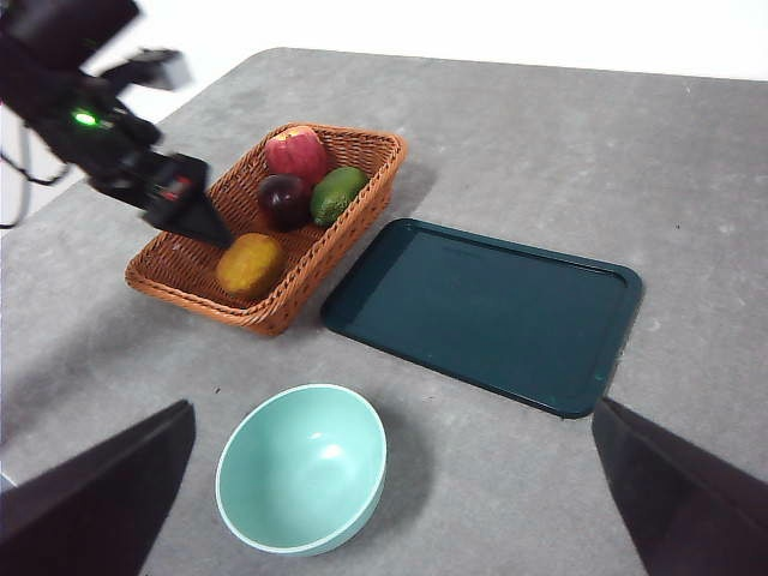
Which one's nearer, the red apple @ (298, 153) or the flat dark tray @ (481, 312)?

the flat dark tray

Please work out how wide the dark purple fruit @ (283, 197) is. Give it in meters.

about 0.054 m

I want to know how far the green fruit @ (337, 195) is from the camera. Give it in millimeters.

about 567 mm

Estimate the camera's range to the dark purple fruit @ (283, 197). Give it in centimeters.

about 57.6 cm

